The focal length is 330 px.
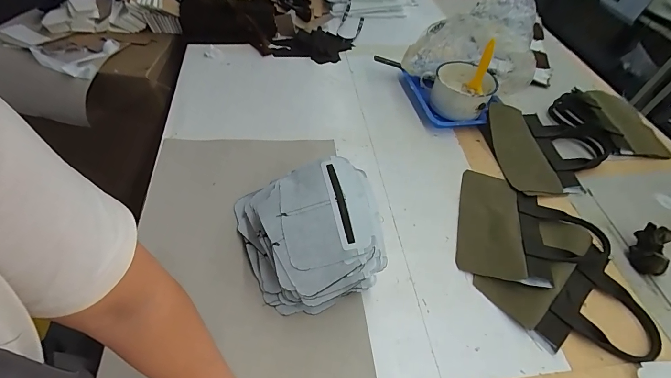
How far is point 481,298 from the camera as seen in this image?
0.54m

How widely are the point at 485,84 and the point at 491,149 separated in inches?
7.63

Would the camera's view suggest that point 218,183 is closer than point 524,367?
No

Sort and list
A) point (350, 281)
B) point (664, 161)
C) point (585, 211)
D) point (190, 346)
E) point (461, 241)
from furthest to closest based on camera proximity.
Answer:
1. point (664, 161)
2. point (585, 211)
3. point (461, 241)
4. point (350, 281)
5. point (190, 346)

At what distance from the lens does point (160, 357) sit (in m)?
0.32

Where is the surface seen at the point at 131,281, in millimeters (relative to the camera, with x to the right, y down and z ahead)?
(-179, 81, 292)

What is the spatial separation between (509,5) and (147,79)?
2.899 feet

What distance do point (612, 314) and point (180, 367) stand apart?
63.3 cm

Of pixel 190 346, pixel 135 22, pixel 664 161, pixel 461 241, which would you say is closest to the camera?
pixel 190 346

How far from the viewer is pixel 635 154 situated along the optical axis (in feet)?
2.47

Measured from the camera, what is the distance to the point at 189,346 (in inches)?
13.09

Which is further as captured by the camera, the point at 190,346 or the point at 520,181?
the point at 520,181

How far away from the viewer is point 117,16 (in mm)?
968

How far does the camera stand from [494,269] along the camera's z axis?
0.56 meters

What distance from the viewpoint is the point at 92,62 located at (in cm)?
84.3

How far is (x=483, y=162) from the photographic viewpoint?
72.9 cm

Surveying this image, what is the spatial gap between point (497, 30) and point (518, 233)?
0.44 meters

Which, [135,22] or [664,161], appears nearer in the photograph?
[664,161]

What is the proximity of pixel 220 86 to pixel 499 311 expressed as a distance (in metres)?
0.86

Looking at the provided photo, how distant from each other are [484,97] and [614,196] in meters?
0.32

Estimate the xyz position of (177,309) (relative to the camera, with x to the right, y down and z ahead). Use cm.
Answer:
(-15.3, 11.7, 32.1)

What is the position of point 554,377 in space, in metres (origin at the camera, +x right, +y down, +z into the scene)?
(0.315, 0.271, 0.478)

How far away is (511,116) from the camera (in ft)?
2.42
